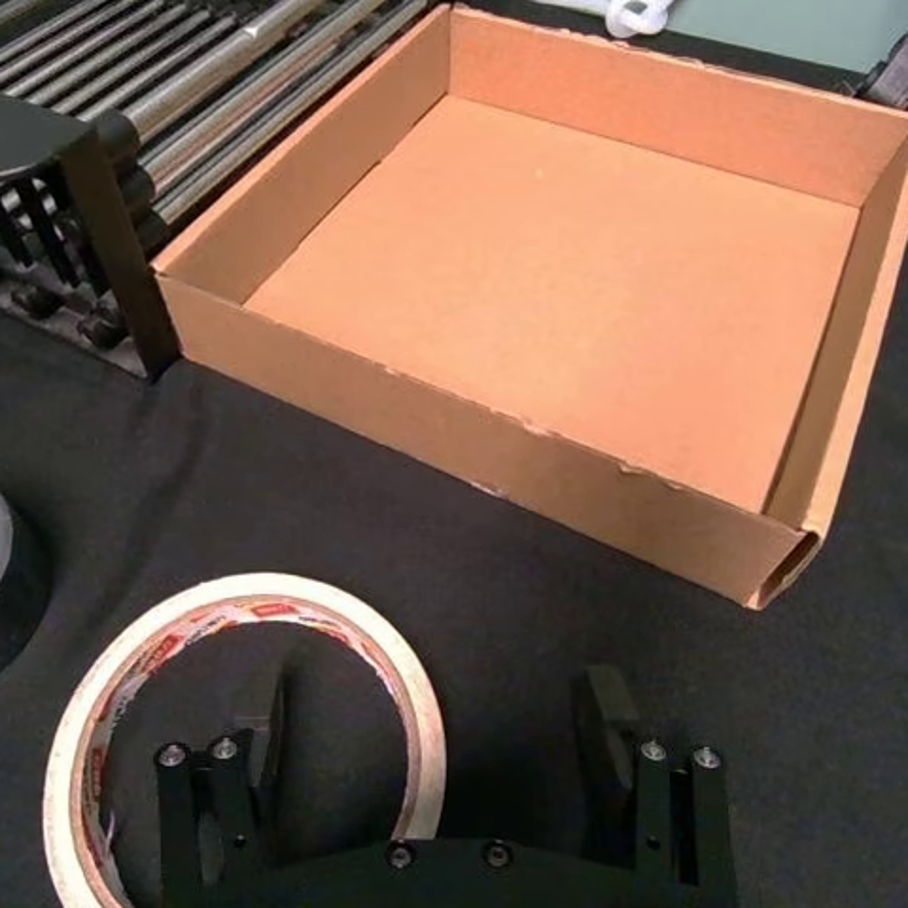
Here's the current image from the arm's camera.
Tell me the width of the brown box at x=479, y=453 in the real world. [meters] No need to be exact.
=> ~0.20 m
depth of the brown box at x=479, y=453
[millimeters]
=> ~207 mm
